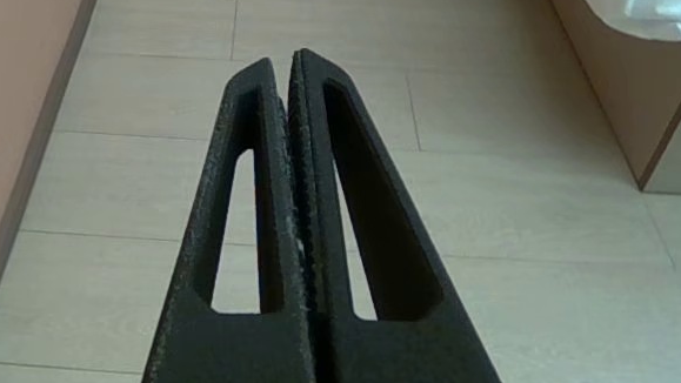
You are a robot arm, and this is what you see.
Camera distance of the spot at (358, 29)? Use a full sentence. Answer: The scene depth at the spot at (358, 29) is 1.36 m.
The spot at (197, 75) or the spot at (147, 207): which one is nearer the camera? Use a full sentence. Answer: Checking the spot at (197, 75) against the spot at (147, 207), the one with less depth is the spot at (147, 207).
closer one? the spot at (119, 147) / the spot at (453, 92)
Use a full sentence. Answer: Comparing the spot at (119, 147) and the spot at (453, 92), the smaller distance from the camera belongs to the spot at (119, 147).
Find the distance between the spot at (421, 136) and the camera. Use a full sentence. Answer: In this image, the depth of the spot at (421, 136) is roughly 1.19 m.
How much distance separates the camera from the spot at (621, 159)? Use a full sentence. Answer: In camera coordinates, the spot at (621, 159) has a depth of 1.20 m.
